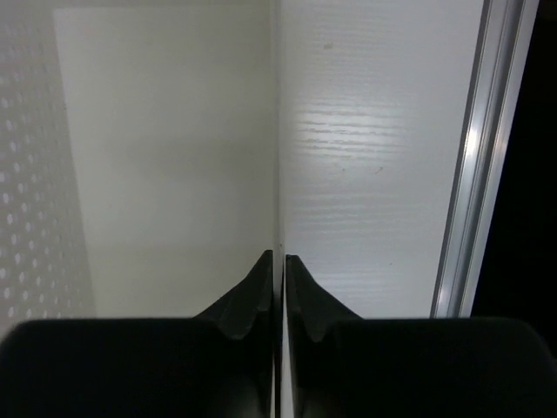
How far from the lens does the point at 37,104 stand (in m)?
0.171

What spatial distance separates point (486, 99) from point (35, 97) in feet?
0.795

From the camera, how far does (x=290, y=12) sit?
0.176 m

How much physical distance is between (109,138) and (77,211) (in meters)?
0.048

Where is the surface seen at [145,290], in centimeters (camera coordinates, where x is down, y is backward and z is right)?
(4.9, -21.8, -8.9)

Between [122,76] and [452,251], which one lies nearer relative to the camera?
[122,76]

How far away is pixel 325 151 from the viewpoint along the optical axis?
0.657ft

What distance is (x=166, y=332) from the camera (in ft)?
0.110

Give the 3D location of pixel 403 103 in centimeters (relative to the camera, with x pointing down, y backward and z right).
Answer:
(-6.2, -19.3, 6.7)

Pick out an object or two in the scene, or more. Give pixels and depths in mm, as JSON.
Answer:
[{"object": "thin wall", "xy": [278, 131], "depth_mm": 194}]

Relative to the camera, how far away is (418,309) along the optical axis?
0.237 meters

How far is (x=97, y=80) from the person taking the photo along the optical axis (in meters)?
0.179

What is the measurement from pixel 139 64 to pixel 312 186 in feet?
0.379

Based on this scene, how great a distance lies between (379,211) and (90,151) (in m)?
0.172

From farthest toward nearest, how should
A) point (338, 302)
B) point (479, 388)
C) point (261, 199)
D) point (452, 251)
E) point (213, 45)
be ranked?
point (452, 251), point (261, 199), point (213, 45), point (338, 302), point (479, 388)

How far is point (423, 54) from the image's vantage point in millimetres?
185

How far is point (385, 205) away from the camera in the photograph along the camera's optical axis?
212mm

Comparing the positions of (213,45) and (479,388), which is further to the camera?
(213,45)
